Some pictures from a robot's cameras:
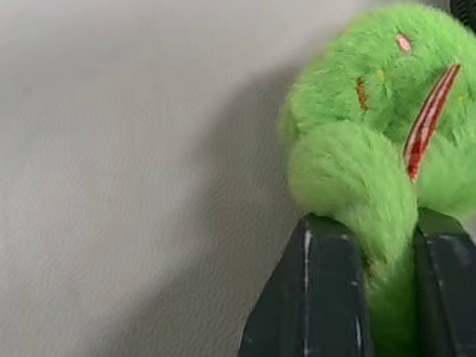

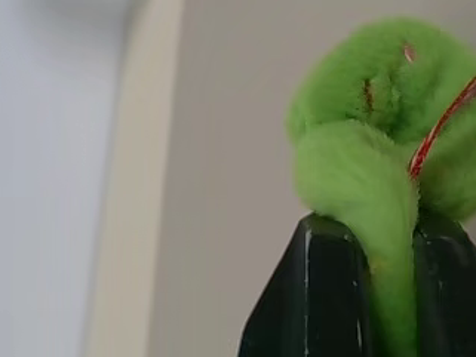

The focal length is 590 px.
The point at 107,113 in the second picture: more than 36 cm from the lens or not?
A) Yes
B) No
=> A)
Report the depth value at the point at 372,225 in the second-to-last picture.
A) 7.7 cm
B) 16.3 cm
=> A)
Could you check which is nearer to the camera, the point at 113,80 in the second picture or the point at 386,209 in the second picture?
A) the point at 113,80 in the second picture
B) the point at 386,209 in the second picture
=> B)
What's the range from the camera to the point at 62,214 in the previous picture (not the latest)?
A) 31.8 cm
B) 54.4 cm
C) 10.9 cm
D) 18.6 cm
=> C)
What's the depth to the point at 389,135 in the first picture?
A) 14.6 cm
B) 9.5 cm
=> B)
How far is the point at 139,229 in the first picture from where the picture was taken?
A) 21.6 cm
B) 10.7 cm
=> B)
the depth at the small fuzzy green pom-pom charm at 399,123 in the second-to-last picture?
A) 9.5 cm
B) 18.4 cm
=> A)
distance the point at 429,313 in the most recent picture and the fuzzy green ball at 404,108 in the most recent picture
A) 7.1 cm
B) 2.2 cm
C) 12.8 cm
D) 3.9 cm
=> D)
